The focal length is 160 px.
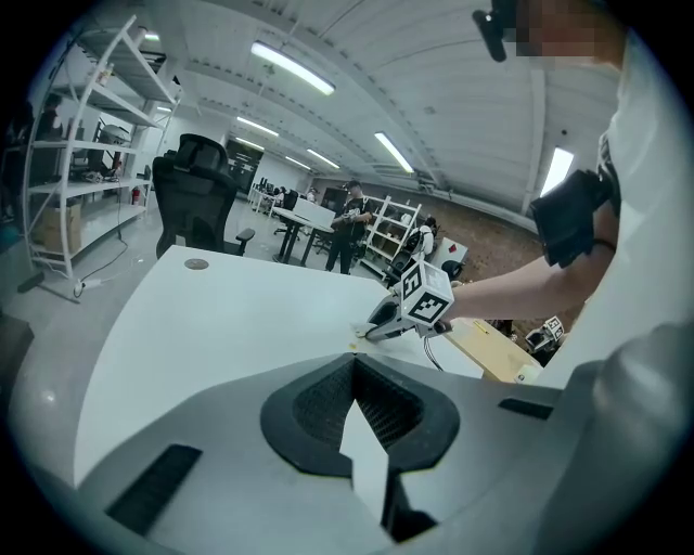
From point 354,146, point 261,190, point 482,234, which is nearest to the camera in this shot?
point 482,234

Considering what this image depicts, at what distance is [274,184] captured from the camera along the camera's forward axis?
476.7 cm

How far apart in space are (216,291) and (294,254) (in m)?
2.808

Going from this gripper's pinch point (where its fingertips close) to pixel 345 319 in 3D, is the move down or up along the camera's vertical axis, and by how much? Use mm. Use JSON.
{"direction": "down", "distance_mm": 54}

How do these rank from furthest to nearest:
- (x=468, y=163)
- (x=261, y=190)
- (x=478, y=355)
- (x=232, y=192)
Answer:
(x=261, y=190) → (x=468, y=163) → (x=232, y=192) → (x=478, y=355)

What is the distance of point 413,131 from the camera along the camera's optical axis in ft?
7.082

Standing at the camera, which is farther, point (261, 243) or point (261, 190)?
point (261, 190)

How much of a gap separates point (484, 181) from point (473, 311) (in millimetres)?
3705

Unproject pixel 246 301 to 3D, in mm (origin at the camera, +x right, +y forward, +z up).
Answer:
(-206, 290, -53)

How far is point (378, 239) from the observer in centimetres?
436.7

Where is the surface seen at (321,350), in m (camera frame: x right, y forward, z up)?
(-0.051, 0.269, -0.132)

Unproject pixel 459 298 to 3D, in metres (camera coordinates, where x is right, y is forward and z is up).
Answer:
(0.191, 0.259, -0.042)

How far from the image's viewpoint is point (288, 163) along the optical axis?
4.671m

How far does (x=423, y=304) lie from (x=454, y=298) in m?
0.078

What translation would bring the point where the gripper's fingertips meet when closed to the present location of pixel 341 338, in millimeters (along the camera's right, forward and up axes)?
(-28, 211, -76)

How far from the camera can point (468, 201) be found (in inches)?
115.88

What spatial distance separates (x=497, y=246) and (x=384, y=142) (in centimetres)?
298.3

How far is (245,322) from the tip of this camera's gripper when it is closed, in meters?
0.232

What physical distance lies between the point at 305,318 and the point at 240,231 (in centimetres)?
333.5

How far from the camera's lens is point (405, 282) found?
28.8 cm

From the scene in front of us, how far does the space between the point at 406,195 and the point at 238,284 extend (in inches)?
189.38

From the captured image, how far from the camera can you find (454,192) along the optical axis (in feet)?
11.125

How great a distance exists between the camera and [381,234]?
4135 mm

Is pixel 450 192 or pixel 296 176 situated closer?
pixel 450 192

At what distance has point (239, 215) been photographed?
373.3cm

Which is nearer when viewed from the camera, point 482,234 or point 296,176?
point 482,234

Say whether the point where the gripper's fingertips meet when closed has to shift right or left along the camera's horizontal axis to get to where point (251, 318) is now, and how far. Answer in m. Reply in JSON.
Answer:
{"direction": "left", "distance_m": 0.184}
